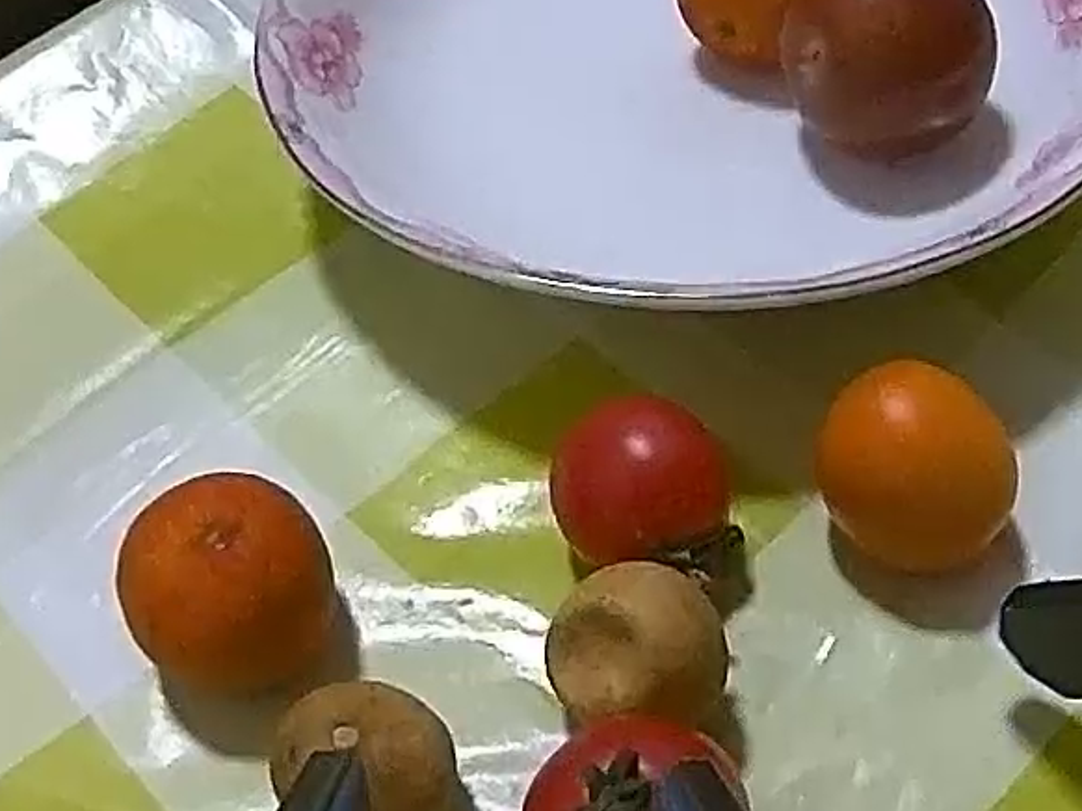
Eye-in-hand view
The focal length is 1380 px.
If the orange @ <919, 464> and the red tomato @ <640, 473> swapped places, which way would the red tomato @ <640, 473> have to move across the image, right or left?
A: right B: left
Answer: A
If a sideways scanning beam hits the red tomato @ <640, 473> after the orange @ <919, 464>, is it travelling toward the right or left?
A: right B: left
Answer: B
